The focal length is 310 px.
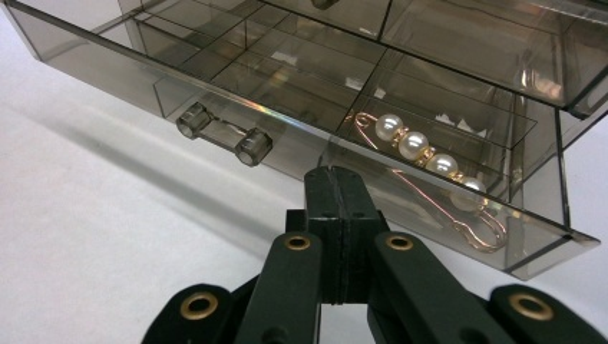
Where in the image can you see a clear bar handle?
(224, 132)

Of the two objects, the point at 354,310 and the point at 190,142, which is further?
the point at 190,142

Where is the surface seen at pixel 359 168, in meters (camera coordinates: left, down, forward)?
(-0.016, -0.001, 0.092)

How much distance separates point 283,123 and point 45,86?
0.19m

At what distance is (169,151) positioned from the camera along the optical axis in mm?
171

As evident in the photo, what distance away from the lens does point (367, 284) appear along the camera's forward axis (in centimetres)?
7.7

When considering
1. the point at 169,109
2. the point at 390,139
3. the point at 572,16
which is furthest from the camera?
the point at 390,139

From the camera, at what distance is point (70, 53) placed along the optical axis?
0.13 meters

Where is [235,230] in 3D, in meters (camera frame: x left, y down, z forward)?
(0.032, 0.027, 0.146)

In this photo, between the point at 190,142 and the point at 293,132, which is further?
the point at 190,142

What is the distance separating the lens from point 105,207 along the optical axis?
146mm

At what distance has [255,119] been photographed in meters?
0.10

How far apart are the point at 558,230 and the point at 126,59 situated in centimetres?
14.0

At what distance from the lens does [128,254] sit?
5.27 inches

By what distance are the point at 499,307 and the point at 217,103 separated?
0.09m

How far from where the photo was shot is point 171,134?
178 millimetres

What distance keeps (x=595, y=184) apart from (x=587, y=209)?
0.03 meters

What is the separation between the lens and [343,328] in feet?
0.41
